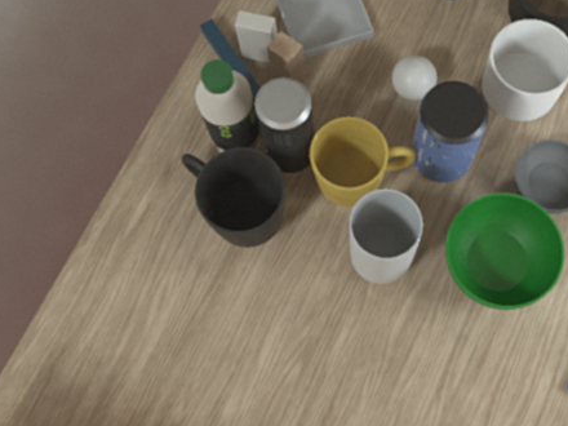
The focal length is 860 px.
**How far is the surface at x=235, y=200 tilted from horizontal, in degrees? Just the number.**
0

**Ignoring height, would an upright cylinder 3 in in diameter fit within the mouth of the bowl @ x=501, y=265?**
yep

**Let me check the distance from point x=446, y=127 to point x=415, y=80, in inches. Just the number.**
5

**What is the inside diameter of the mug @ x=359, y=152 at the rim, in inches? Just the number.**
3

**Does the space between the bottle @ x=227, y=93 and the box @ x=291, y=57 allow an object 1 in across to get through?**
yep

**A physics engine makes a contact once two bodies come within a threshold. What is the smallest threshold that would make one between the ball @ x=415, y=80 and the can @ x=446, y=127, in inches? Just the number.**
1

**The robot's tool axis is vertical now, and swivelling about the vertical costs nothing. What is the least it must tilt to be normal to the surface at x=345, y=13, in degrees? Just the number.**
0

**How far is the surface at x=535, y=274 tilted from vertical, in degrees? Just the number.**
45

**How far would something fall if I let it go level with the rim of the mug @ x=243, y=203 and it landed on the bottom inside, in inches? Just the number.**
3

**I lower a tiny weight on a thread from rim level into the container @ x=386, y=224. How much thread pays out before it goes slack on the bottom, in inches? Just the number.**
4

